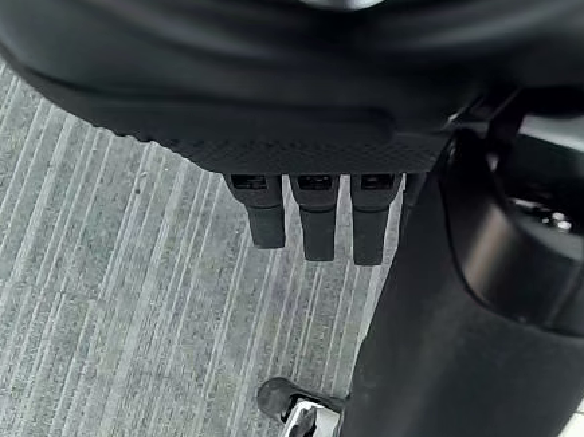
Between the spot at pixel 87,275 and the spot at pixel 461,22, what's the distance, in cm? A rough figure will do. 64
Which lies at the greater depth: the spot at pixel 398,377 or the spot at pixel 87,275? spot at pixel 87,275
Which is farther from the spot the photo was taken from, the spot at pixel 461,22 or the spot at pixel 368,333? spot at pixel 368,333
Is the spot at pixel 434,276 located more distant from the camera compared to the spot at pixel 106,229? nope
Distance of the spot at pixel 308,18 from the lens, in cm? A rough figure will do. 5
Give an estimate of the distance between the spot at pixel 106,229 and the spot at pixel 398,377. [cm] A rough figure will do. 61
